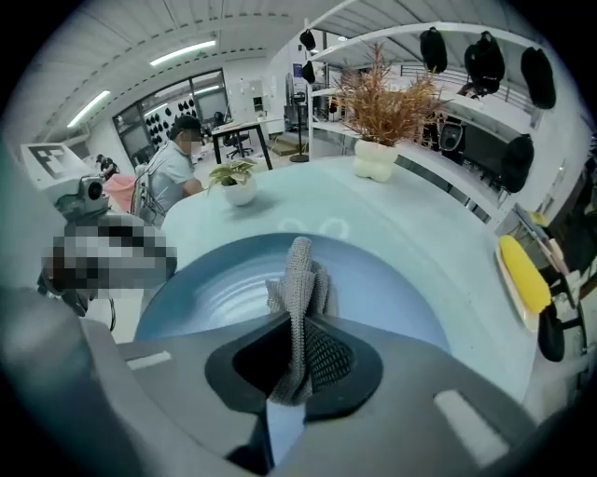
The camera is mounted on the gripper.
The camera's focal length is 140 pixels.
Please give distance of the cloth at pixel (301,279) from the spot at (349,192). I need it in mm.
208 mm
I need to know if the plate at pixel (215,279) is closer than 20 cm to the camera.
Yep
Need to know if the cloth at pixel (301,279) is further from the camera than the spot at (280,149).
Nope
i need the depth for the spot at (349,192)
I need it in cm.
24.8 cm
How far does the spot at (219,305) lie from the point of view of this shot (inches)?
4.7 in
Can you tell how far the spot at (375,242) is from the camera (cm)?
16.6 cm
